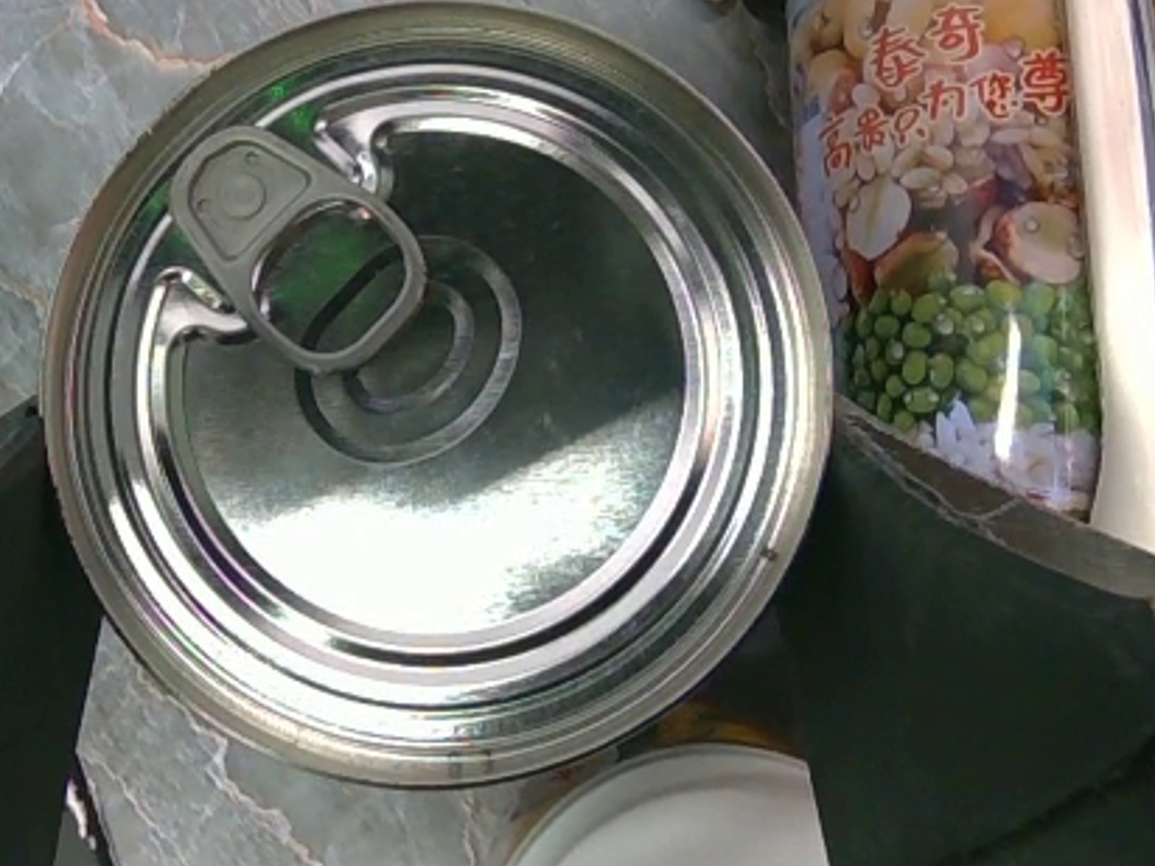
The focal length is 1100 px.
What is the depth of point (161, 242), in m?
0.121
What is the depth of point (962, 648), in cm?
8.7
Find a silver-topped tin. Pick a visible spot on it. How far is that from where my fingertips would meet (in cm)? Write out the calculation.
Where the fingertips would meet: at (437, 404), depth ≈ 14.9 cm
Silver-topped tin: at (435, 390), depth ≈ 11.8 cm
Ahead = object depth - fingertip depth = 11.8 - 14.9 = -3.1 cm
Right of the fingertips ≈ 0.0 cm
Down from the fingertips ≈ -0.5 cm
Distance = sqrt(ahead^2 + right^2 + down^2) = sqrt((-3.1)^2 + 0.0^2 + (-0.5)^2) = 3.1 cm
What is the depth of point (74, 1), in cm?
25.4
